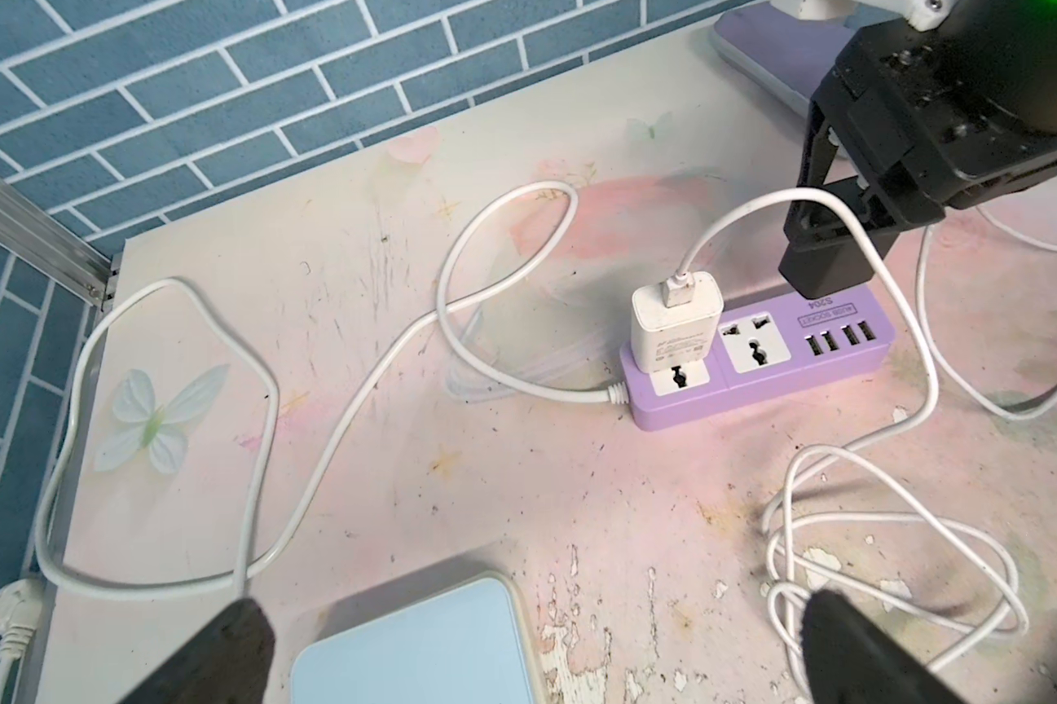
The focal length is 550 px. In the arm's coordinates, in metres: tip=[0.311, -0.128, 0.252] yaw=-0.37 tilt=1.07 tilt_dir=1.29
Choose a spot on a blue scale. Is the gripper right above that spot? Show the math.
Blue scale: pixel (420, 673)
Going straight down, the gripper lands at: (612, 661)
Offset right in the picture ≈ -0.097 m
Offset up in the picture ≈ -0.004 m
Picture right, in the arm's axes = (cos(yaw), sin(yaw)) = (cos(-0.37), sin(-0.37)) = (0.932, -0.362)
Picture up, in the arm's axes = (-sin(yaw), cos(yaw)) = (0.362, 0.932)
Move = offset right × picture right + offset up × picture up = -0.097 × (0.932, -0.362) + (-0.004) × (0.362, 0.932) = (-0.092, 0.031) m
New position = tip + move = (0.311, -0.128) + (-0.092, 0.031) = (0.219, -0.097) m
Distance to move = √((-0.092)² + 0.031²) = 0.097 m
Lined up (within 0.02 m)? 0.097 ≥ 0.02, so no
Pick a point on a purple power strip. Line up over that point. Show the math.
Purple power strip: pixel (750, 362)
Going straight down, the gripper lands at: (612, 661)
Offset right in the picture ≈ 0.097 m
Offset up in the picture ≈ 0.140 m
Picture right, in the arm's axes = (cos(yaw), sin(yaw)) = (cos(-0.37), sin(-0.37)) = (0.932, -0.362)
Picture up, in the arm's axes = (-sin(yaw), cos(yaw)) = (0.362, 0.932)
Move = offset right × picture right + offset up × picture up = 0.097 × (0.932, -0.362) + 0.140 × (0.362, 0.932) = (0.141, 0.095) m
New position = tip + move = (0.311, -0.128) + (0.141, 0.095) = (0.452, -0.033) m
Distance to move = √(0.141² + 0.095²) = 0.170 m
Lined up to begin with (within 0.02 m)? 0.170 ≥ 0.02, so no
